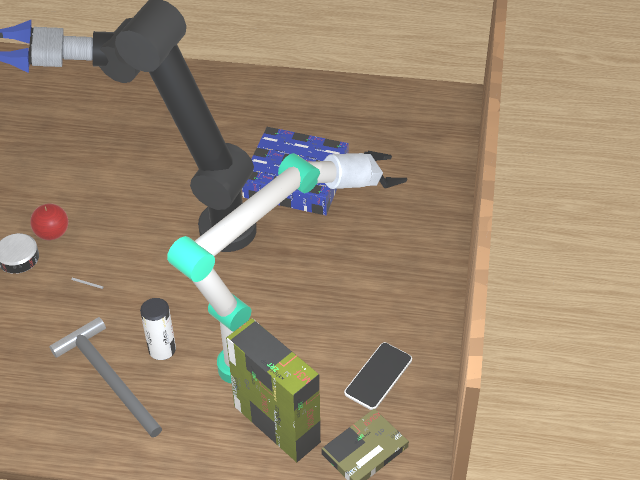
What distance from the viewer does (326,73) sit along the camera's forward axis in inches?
111.63

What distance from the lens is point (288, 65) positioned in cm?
407.4

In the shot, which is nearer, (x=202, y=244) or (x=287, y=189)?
(x=202, y=244)

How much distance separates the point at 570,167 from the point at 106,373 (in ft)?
6.438

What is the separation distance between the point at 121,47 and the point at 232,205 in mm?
414

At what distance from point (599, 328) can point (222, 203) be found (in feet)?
4.614

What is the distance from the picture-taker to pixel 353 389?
2241mm

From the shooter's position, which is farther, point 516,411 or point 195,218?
point 516,411

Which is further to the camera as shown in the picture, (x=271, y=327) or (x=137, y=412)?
(x=271, y=327)

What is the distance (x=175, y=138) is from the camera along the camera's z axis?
8.850ft

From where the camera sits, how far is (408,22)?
4217mm

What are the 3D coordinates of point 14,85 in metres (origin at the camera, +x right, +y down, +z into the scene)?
(-0.719, -0.364, 2.821)

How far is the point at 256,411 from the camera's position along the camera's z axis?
215.5 centimetres

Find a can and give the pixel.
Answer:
(158, 328)

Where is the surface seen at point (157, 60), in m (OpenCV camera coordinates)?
(-0.291, -0.321, 2.144)

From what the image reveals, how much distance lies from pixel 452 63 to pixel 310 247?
5.800 feet

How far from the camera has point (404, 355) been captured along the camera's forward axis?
2290 mm

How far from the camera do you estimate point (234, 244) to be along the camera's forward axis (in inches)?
96.72
